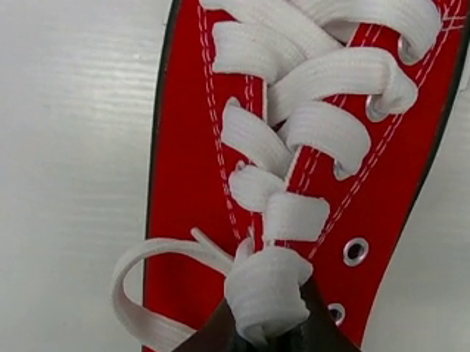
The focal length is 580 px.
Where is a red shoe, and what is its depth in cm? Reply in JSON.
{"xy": [296, 139], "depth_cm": 12.9}
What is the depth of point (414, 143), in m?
0.14
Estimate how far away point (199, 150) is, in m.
0.15
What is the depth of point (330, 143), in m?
0.13
